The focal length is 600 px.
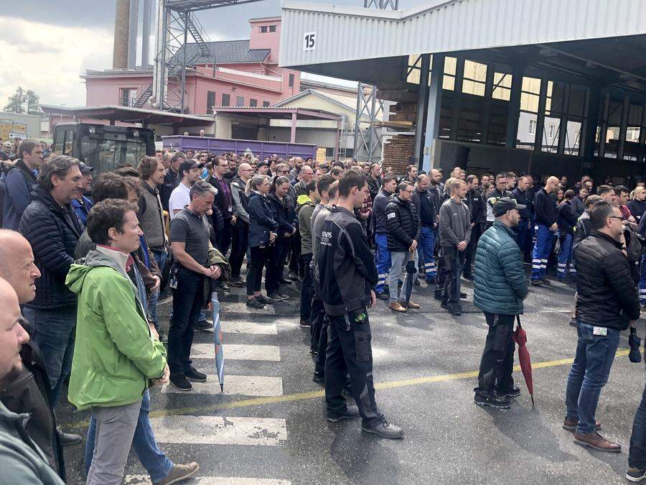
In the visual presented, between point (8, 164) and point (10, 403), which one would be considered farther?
point (8, 164)

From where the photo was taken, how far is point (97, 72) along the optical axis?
2283 inches

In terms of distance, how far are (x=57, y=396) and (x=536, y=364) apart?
214 inches

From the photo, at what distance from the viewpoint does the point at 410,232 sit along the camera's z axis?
9.35 metres

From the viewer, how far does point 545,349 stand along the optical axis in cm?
802

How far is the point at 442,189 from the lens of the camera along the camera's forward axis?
13183mm

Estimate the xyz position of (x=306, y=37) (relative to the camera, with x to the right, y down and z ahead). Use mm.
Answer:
(-484, -6109, 17712)

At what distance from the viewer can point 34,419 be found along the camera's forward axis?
258cm

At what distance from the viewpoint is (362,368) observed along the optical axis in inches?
200

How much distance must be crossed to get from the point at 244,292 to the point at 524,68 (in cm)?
1543

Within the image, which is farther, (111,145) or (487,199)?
(111,145)

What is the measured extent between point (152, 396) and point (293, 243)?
19.1 ft

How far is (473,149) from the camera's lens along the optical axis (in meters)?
19.4

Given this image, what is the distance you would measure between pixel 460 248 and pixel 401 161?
1087 cm

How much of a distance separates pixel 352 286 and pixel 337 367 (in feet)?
2.63

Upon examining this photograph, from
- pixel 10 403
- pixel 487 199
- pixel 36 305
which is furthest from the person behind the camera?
pixel 487 199

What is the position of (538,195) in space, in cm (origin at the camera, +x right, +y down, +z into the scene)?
(442, -97, 1236)

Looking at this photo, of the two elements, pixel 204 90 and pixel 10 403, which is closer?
pixel 10 403

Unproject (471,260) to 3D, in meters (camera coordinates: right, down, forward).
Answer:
(3.11, 0.37, 12.56)

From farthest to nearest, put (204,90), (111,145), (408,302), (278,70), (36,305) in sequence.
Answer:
(278,70) > (204,90) > (111,145) > (408,302) > (36,305)

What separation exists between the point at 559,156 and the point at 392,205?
657 inches

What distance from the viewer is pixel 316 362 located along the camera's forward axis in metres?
6.35

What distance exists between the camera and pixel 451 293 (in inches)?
378
